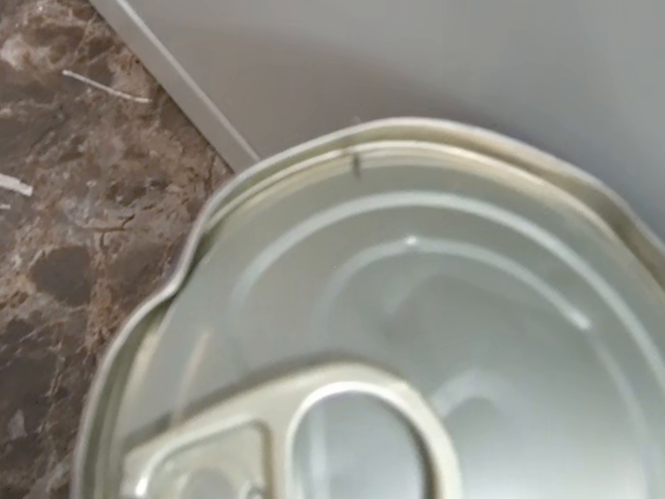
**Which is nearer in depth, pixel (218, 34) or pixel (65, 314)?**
Pixel (218, 34)

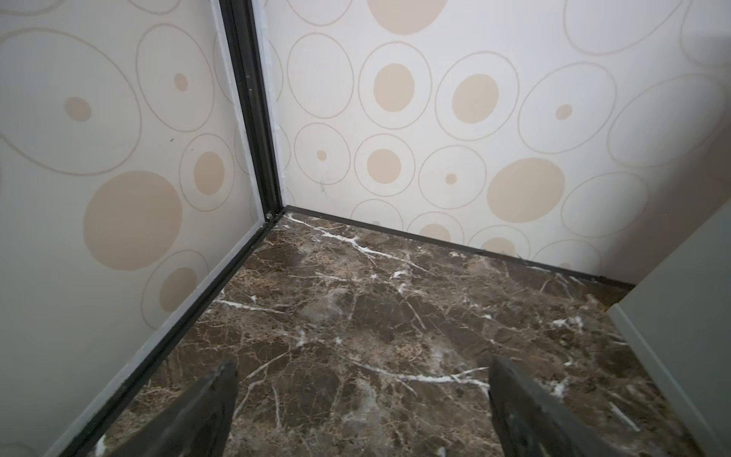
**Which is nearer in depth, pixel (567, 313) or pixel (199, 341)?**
Pixel (199, 341)

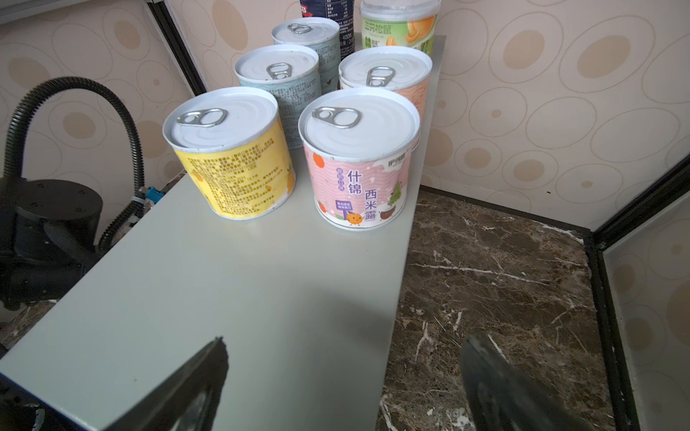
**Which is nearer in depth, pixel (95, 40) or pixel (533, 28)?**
Pixel (533, 28)

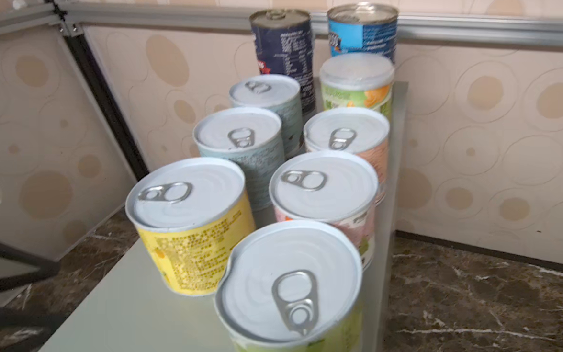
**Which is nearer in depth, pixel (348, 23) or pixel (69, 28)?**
Pixel (348, 23)

